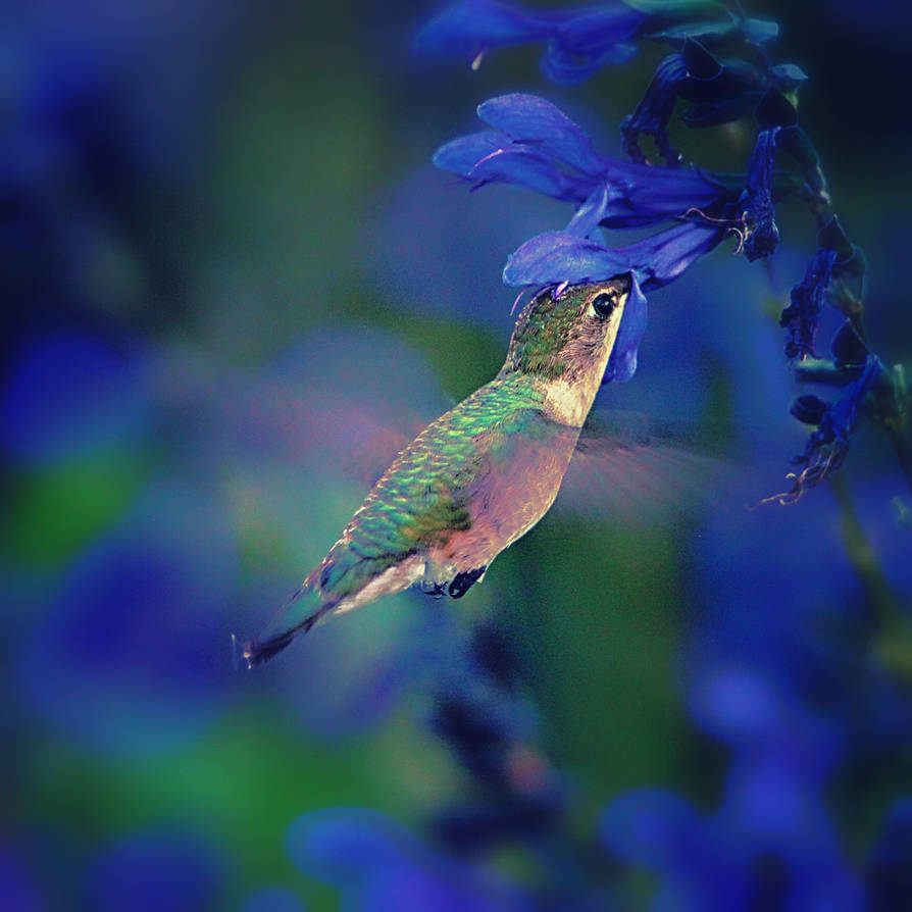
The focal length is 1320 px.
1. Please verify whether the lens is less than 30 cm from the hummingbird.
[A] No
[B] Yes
[B]
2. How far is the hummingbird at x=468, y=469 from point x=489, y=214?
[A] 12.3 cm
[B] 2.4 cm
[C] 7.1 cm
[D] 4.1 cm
[D]
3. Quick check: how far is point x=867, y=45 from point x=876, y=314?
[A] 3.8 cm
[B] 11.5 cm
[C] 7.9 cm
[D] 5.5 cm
[A]
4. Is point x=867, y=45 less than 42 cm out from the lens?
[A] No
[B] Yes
[B]
